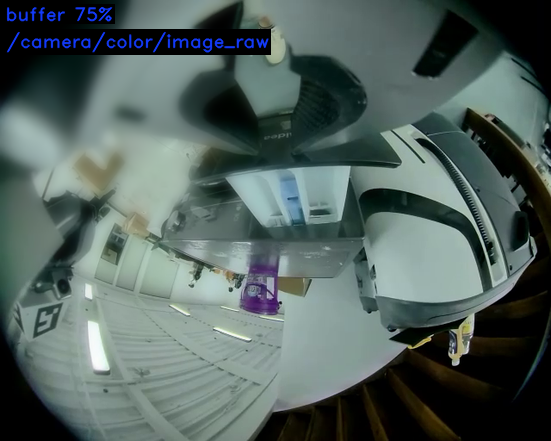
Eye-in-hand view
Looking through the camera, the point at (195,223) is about 32.3 centimeters away.
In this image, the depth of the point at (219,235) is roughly 27.4 centimeters.
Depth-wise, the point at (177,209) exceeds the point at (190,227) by 7.3 centimeters.
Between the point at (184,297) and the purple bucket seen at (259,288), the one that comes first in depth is the purple bucket seen at (259,288).
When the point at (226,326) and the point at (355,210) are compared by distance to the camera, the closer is the point at (355,210).
